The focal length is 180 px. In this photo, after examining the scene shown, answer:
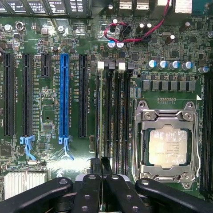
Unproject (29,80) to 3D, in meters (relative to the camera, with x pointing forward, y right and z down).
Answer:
(0.187, -0.085, -0.029)

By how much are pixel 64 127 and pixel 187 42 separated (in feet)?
0.555

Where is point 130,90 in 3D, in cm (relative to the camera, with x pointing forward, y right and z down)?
(20.1, 2.6, -1.8)

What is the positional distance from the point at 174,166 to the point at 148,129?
5.3 cm

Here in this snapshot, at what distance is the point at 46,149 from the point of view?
192mm

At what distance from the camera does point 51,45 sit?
0.190m

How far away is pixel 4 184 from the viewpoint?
0.178 meters

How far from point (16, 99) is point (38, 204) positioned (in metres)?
0.140

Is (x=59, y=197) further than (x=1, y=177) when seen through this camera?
No

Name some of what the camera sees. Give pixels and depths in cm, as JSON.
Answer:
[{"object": "CPU socket", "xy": [167, 142], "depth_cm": 20.1}]

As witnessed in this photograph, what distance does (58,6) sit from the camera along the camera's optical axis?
6.72 inches

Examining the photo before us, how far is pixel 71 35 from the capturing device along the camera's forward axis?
193 mm

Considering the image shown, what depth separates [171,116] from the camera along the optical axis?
0.667ft

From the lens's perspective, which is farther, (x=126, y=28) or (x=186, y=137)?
(x=186, y=137)

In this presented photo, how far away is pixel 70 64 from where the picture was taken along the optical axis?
19.3 centimetres

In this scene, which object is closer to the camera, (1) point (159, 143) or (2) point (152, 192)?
(2) point (152, 192)

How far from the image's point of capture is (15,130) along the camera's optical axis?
188 millimetres

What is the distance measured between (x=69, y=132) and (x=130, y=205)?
0.130 meters
